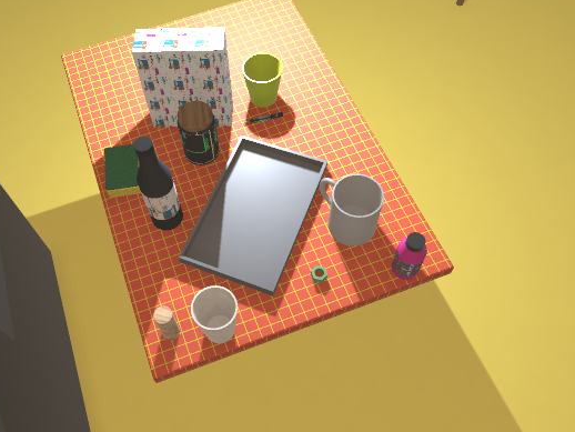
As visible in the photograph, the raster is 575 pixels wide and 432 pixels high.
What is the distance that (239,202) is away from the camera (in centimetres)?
113.8

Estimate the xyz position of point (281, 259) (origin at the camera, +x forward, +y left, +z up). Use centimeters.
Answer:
(108.0, 1.2, -7.8)

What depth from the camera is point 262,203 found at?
1137 millimetres

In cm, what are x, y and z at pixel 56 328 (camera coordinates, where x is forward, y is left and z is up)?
(170.3, 67.8, -32.9)

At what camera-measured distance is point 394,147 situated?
2212 mm

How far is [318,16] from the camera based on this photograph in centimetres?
255.4

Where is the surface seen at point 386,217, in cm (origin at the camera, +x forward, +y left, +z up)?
(112.8, -18.3, -0.2)

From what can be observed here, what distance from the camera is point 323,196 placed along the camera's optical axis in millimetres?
1110

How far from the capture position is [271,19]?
1.390 metres

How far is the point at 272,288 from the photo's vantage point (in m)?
1.032

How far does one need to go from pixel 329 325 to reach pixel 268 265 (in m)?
0.852

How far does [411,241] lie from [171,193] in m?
0.411

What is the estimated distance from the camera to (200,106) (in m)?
1.104

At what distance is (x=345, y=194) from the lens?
110.1 cm

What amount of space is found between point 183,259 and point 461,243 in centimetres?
122.0
